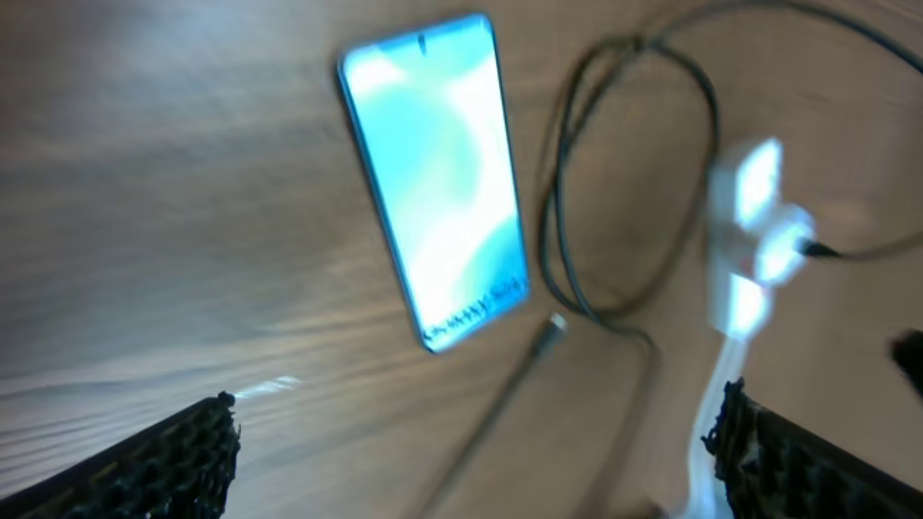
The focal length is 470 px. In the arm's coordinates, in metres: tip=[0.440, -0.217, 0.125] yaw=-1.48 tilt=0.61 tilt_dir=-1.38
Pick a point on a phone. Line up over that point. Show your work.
Phone: at (421, 77)
Going straight down, the gripper lands at: (281, 240)
Gap right in the picture ~ 0.062 m
Gap up in the picture ~ 0.064 m
Picture right, in the arm's axes = (cos(yaw), sin(yaw)) = (cos(-1.48), sin(-1.48)) = (0.091, -0.996)
Picture up, in the arm's axes = (-sin(yaw), cos(yaw)) = (0.996, 0.091)
Move = gap right * picture right + gap up * picture up = 0.062 * (0.091, -0.996) + 0.064 * (0.996, 0.091) = (0.069, -0.056) m
New position = tip + move = (0.440, -0.217) + (0.069, -0.056) = (0.509, -0.273) m
Distance to move = sqrt(0.069**2 + (-0.056)**2) = 0.089 m
Already lined up (within 0.02 m)? 0.089 >= 0.02, so no
